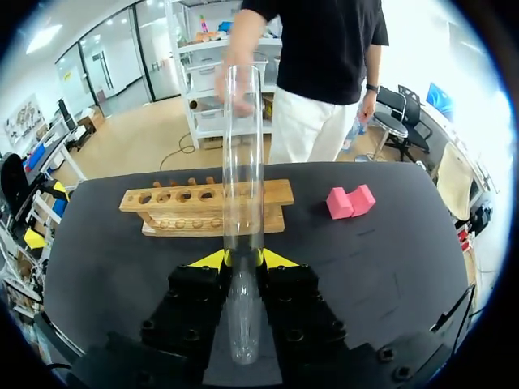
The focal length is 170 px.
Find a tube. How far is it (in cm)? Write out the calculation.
Position in the image: (244, 129)
Edge pixels: (223, 215), (263, 215)
Span in pixels = 263 - 223 = 40 px
Actual span ≈ 2.2 cm
Depth = focal length * actual span / span in pixels = 170 * 2.2 / 40 = 9.4 cm
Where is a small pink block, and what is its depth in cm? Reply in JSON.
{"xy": [337, 202], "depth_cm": 25.4}
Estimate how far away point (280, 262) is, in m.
0.088
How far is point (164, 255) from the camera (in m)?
0.237
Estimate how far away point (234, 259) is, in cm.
9.0
